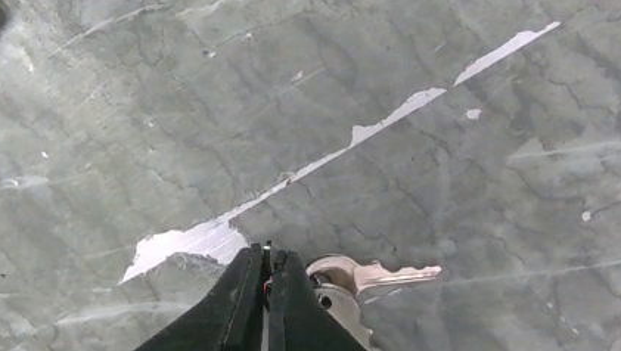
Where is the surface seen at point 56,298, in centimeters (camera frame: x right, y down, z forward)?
(-6.3, 3.1, 15.6)

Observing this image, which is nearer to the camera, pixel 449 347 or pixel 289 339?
pixel 289 339

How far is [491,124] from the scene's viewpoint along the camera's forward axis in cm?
14.3

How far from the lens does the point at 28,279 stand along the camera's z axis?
0.508 feet

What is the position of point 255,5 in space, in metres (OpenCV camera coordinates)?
(-0.012, -0.036, 0.137)

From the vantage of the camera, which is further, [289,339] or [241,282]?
[241,282]

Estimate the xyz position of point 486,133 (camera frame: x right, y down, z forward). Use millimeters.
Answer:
(39, -9, 144)

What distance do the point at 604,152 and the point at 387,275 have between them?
0.056m

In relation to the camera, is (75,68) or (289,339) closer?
(289,339)

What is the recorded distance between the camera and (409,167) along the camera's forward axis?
0.146 meters

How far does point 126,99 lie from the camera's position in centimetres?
14.3

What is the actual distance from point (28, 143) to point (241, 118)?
0.050m

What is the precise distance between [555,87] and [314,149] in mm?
54

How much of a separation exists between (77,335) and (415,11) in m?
0.113

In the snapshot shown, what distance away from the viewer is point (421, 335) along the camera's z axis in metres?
0.158

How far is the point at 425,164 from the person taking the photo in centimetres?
14.6

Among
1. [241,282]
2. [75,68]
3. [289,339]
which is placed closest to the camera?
[289,339]

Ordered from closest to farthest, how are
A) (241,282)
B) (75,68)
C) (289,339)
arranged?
(289,339)
(241,282)
(75,68)

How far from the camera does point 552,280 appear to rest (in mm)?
153

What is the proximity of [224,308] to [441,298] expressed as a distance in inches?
2.73

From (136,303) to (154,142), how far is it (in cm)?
4.1

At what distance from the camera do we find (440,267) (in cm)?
15.3

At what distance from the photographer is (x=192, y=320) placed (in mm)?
98
